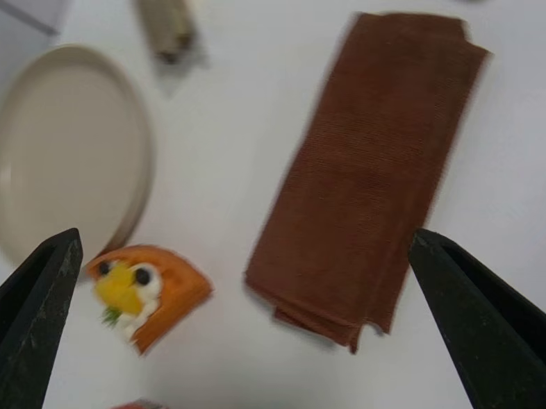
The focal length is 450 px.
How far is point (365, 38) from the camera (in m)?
0.264
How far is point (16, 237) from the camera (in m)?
0.464
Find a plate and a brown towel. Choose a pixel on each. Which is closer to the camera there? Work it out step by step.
Plate: pixel (65, 179), depth: about 44.6 cm
Brown towel: pixel (328, 261), depth: about 26.8 cm
Compare the depths: 26.8 < 44.6
Closer: brown towel
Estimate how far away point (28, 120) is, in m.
0.469
